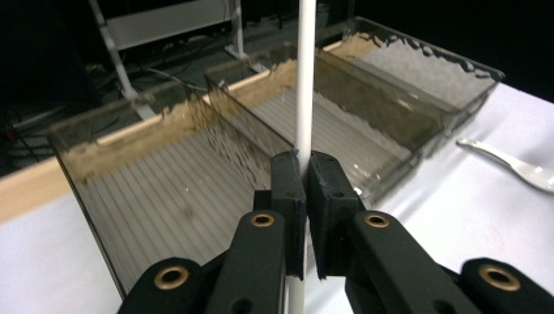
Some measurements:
> Work out how far the spot at <359, 139> is from the camera's viewpoint. Use millimetres. Answer in a sentence.
The estimated depth of the spot at <359, 139> from the camera is 399 mm.
> distance the spot at <16, 242> and the spot at <359, 139>
Use millimetres. Answer in a sentence.
The straight-line distance between the spot at <16, 242> and the spot at <359, 139> is 409 mm.
> how far is it the spot at <218, 153> to the spot at <289, 45>
Use millimetres. Answer in a sentence.
The spot at <289, 45> lies at a distance from the spot at <218, 153> of about 206 mm.
> How far is the spot at <16, 242> from me, looking through this camera? Use millimetres. Answer in a sentence.
The picture puts the spot at <16, 242> at a depth of 280 mm.
> Find the distance between the spot at <431, 88> and the camera. Use millimetres. Answer in a sentence.
Looking through the camera, the spot at <431, 88> is about 470 mm away.
